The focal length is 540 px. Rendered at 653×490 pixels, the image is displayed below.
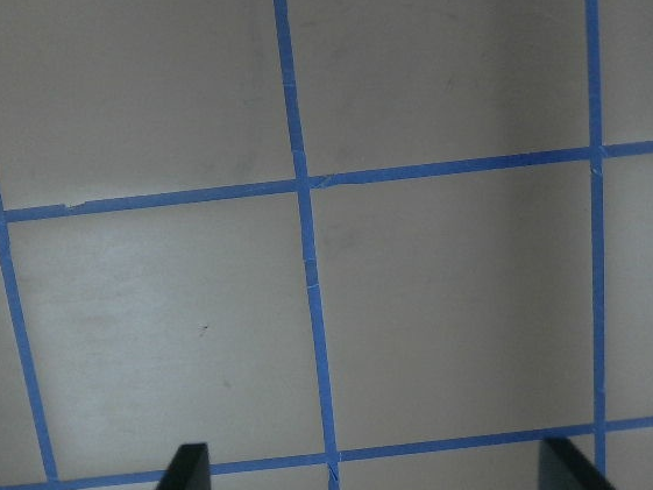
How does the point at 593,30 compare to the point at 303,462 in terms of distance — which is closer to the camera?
the point at 593,30

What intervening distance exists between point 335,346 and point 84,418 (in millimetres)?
228

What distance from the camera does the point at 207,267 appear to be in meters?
0.452

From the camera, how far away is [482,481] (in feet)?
1.589

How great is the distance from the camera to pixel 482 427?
18.77 inches

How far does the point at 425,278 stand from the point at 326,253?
0.086 meters

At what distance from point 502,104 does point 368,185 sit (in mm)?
125

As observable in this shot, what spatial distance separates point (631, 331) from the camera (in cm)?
46.6

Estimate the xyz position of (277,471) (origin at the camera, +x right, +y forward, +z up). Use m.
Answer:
(-0.044, 0.480, -0.203)

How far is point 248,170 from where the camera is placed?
0.441 m

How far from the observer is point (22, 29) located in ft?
1.382

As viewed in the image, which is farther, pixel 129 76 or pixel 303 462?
pixel 303 462

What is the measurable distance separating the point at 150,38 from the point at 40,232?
180mm

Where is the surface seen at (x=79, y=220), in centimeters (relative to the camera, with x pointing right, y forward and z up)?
(-20.1, 44.4, 2.0)

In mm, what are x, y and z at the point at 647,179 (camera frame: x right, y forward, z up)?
(266, 447, 54)

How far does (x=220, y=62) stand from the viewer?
0.428 meters

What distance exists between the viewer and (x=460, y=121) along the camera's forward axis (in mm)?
438

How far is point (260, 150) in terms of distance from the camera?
0.438 m

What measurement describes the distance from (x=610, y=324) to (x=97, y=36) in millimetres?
483

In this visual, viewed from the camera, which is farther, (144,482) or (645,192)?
(144,482)

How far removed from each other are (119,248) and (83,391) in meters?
0.131
